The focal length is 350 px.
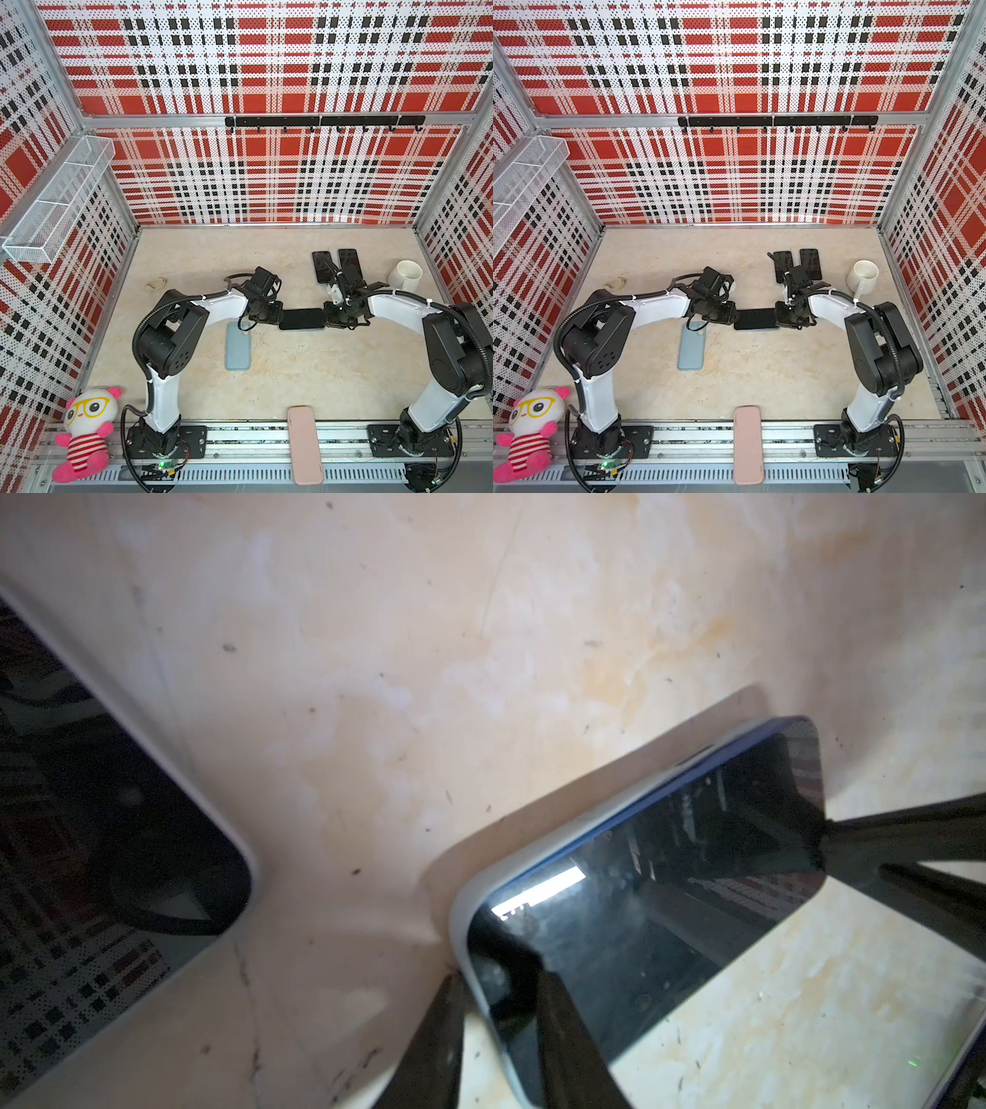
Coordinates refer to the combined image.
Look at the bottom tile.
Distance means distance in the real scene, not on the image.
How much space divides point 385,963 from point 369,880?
0.071 feet

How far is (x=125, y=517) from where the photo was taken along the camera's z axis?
2.53 inches

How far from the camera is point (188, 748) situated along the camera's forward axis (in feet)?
0.232

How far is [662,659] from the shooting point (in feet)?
0.389

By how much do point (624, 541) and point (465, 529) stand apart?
5.3 centimetres

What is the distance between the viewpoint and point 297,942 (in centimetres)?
8.2

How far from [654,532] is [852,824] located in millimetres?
127

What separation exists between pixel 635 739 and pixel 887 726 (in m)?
0.177

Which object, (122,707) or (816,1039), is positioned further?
(816,1039)

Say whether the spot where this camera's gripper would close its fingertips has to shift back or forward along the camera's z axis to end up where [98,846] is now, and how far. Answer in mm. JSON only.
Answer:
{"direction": "back", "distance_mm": 35}

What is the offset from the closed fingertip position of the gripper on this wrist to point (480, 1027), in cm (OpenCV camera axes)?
(-0.5, 1.3, 0.9)

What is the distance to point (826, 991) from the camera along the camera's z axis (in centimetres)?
18.5

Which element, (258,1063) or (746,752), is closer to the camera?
(258,1063)

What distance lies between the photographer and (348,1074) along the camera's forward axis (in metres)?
0.089

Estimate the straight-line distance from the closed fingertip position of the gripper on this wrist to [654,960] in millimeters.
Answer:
54

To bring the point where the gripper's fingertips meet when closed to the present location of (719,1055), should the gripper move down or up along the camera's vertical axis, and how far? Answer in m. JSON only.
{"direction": "down", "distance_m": 0.055}

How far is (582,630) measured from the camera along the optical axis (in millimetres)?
105

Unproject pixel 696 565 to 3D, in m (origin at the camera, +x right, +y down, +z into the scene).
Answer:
(0.069, -0.076, 0.121)

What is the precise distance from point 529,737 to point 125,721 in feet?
0.277

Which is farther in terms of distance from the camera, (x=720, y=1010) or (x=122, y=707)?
(x=720, y=1010)

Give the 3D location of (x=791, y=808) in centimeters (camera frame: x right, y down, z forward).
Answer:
(10.9, 0.4, 13.1)

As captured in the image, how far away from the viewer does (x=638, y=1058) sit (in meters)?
0.131

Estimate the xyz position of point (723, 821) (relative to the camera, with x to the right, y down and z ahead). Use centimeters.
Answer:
(7.5, 0.8, 11.7)

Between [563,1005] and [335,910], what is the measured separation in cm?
5.8

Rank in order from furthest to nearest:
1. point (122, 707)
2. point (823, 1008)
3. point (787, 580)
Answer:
point (823, 1008), point (787, 580), point (122, 707)

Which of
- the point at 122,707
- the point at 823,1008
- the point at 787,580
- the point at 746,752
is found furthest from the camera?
the point at 823,1008

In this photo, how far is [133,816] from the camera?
0.060 metres
